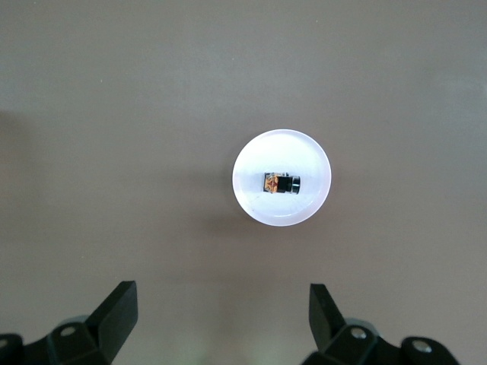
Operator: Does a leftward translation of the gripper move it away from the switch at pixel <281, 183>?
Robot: Yes
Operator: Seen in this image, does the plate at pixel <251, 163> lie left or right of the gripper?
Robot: Right
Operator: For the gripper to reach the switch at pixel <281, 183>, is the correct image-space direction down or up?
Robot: Up
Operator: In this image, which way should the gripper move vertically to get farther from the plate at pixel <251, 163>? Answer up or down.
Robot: Down
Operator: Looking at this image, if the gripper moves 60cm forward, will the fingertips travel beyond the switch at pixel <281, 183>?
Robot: Yes
